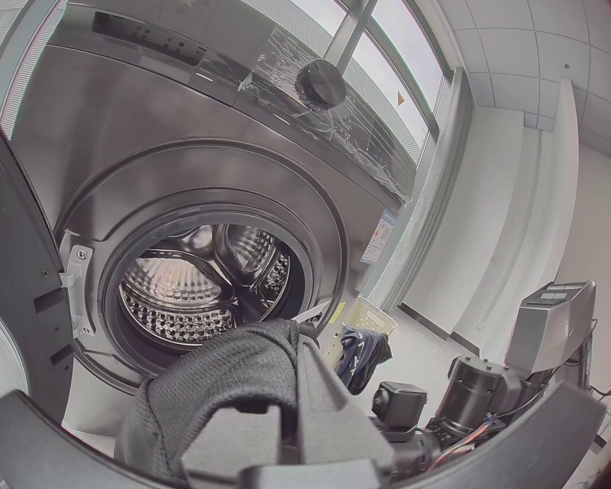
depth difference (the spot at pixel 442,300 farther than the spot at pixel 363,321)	95.9 cm
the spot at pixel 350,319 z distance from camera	101.3 cm
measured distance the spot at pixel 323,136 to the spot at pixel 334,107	4.1 cm
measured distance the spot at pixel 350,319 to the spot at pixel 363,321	6.9 cm
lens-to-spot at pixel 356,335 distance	60.4 cm
